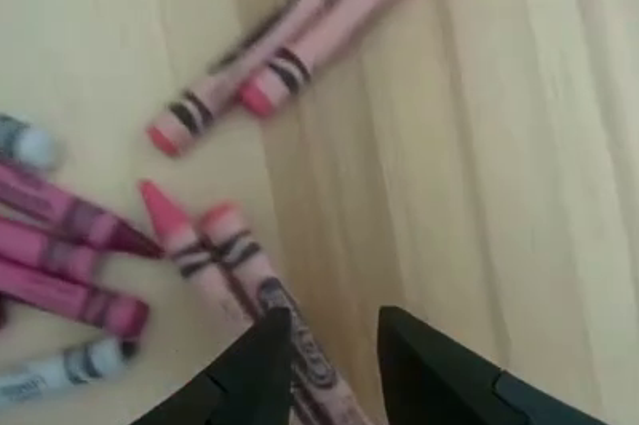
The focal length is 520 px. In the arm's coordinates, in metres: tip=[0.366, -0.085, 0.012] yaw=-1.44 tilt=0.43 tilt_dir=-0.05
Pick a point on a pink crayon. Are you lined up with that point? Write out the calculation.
Pink crayon: pixel (281, 79)
Spot straight below the gripper: (332, 318)
Error right in the image ≈ -0.013 m
Error up in the image ≈ 0.055 m
Image right, in the arm's axes = (cos(yaw), sin(yaw)) = (cos(-1.44), sin(-1.44)) = (0.130, -0.991)
Image up, in the arm's axes = (-sin(yaw), cos(yaw)) = (0.991, 0.130)
Move = error right × image right + error up × image up = -0.013 × (0.130, -0.991) + 0.055 × (0.991, 0.130) = (0.053, 0.020) m
Goal = tip + move = (0.366, -0.085) + (0.053, 0.020) = (0.419, -0.065) m
Length of the move = √(0.053² + 0.020²) = 0.057 m
Lined up (within 0.02 m)? 0.057 ≥ 0.02, so no
